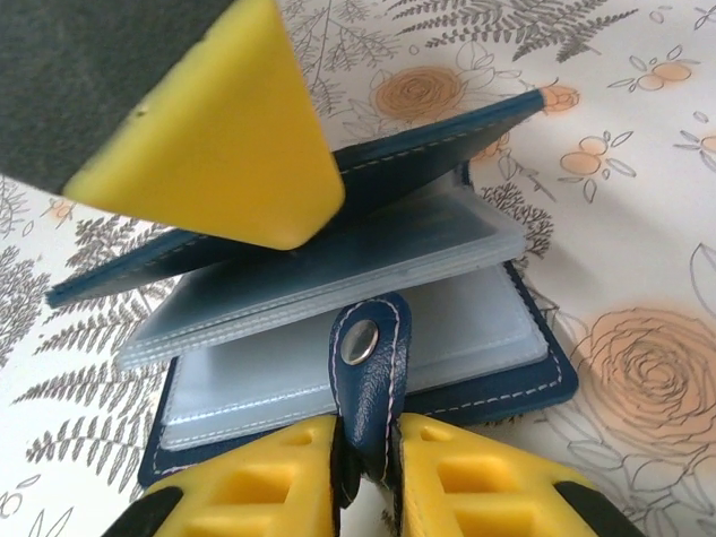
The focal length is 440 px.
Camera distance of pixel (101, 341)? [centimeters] 15.5 centimeters
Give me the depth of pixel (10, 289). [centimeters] 18.2 centimeters
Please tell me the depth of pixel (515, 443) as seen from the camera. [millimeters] 106 millimeters
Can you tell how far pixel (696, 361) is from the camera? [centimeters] 10.7 centimeters
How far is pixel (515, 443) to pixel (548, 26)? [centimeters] 19.1 centimeters
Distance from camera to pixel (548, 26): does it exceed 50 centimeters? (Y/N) N
